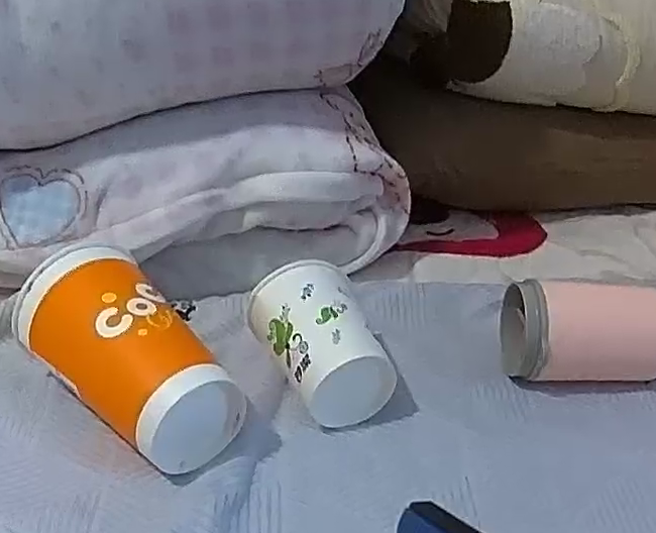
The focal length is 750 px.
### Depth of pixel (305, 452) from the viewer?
about 40.6cm

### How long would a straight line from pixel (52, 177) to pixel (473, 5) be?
about 38.7cm

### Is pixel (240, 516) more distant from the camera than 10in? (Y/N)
Y

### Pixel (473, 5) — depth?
about 63.0cm

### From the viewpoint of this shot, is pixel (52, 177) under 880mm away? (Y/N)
Y

